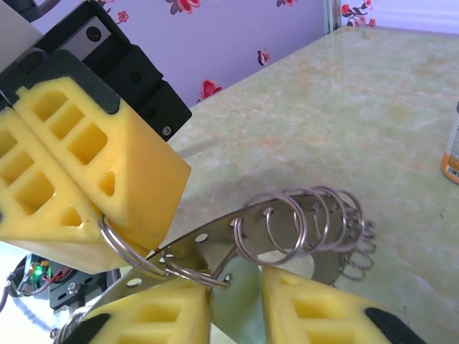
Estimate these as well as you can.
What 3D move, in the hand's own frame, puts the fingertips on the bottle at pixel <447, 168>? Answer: 235 mm to the right / 51 mm down / 209 mm forward
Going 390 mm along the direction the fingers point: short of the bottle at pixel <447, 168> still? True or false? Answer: False
